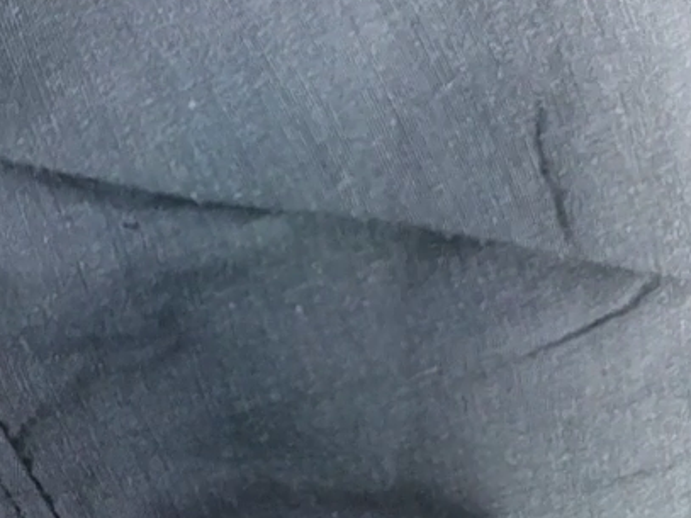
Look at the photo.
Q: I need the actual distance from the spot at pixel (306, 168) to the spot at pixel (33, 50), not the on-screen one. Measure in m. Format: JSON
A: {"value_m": 0.046}
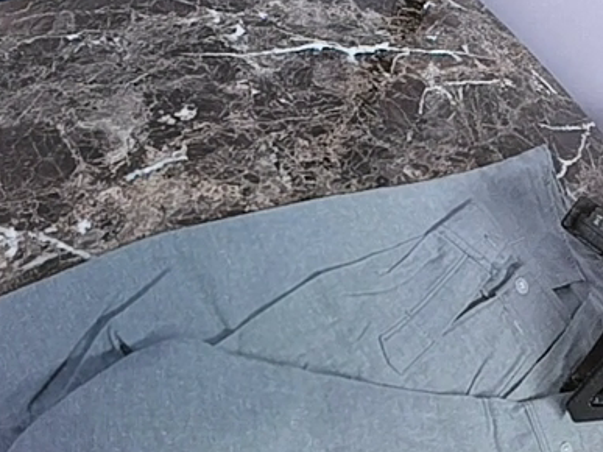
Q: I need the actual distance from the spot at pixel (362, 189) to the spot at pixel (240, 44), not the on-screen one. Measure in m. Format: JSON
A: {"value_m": 0.151}
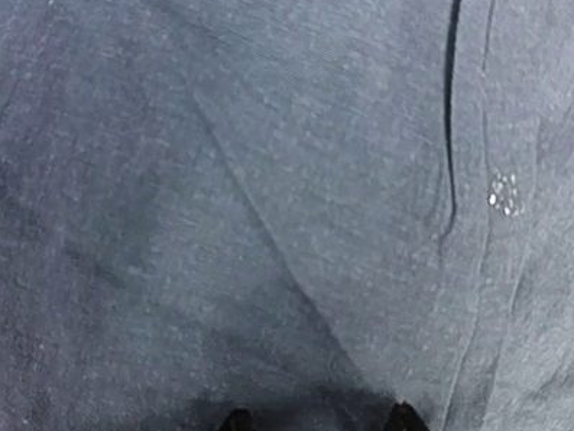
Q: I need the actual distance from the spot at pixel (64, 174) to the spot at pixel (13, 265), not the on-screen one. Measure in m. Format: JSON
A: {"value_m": 0.025}
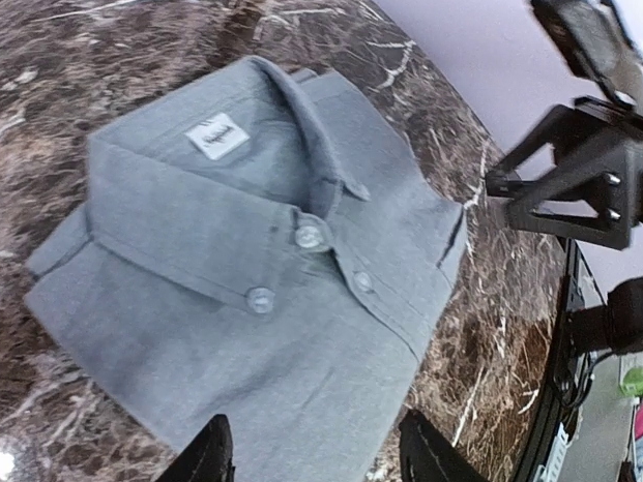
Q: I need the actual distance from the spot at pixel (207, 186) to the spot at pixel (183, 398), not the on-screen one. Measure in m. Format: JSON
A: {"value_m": 0.099}
